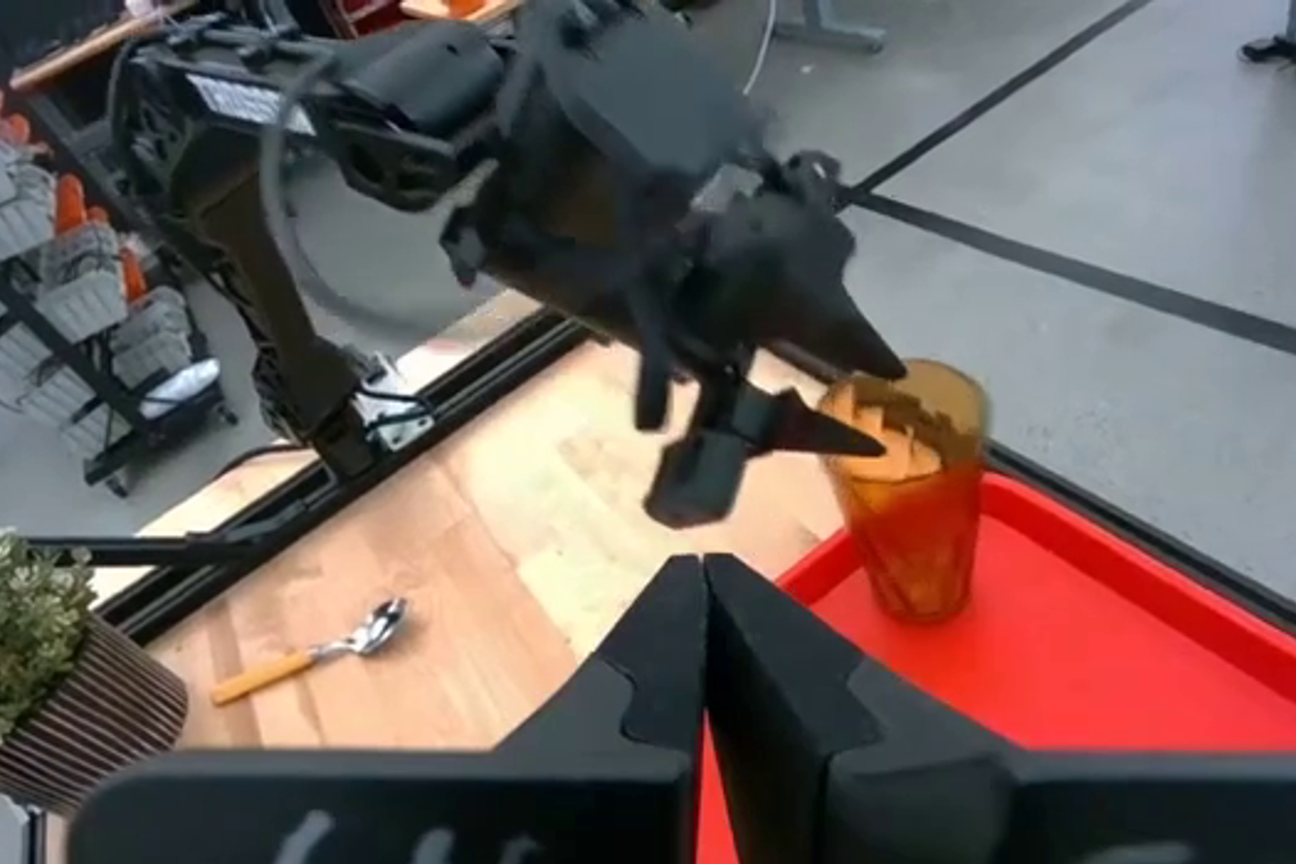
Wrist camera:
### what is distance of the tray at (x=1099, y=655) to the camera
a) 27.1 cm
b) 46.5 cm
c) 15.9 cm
b) 46.5 cm

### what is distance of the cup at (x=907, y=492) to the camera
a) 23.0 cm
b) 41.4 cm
b) 41.4 cm

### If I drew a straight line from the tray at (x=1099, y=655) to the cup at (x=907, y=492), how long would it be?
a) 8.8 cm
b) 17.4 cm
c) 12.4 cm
b) 17.4 cm

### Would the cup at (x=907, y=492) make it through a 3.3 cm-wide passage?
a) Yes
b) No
b) No

